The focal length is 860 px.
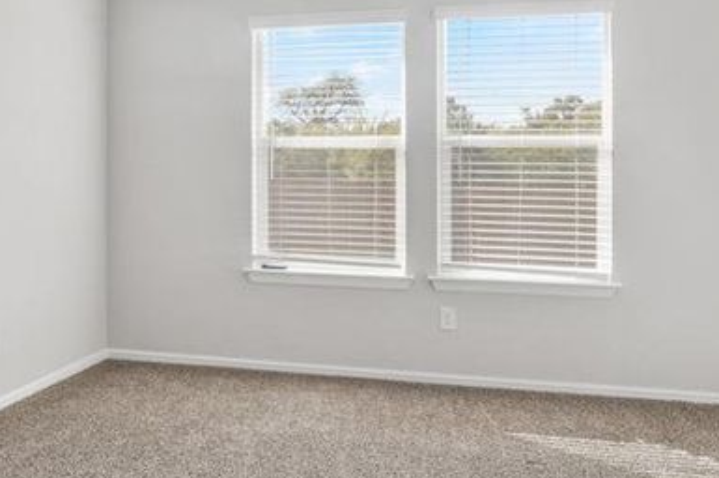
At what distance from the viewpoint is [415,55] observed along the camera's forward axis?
473 cm

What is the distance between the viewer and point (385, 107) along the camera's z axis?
482 cm

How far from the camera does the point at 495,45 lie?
185 inches

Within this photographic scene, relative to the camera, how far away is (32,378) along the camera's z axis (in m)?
4.29

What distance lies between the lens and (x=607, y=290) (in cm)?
467

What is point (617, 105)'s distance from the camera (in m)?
4.59

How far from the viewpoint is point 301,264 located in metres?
5.00

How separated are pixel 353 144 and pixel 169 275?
134 cm

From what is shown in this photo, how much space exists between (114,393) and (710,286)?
121 inches

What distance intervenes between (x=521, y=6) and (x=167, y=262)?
96.9 inches

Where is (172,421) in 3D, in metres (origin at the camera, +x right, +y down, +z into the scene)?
(-0.88, 0.84, 3.97)

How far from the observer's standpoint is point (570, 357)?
188 inches

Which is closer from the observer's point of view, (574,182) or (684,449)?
(684,449)

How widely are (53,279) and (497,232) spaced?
2405 mm

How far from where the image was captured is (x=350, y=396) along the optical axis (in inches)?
178

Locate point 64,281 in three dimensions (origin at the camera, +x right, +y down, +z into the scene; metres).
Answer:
(-1.63, 0.23, 4.57)

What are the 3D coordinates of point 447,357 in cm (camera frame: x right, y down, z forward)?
(45, 63, 486)

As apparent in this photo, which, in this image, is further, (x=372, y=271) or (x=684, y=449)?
(x=372, y=271)

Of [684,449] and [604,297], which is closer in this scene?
[684,449]

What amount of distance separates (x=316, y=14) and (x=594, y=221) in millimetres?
1868

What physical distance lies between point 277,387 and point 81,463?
4.67ft
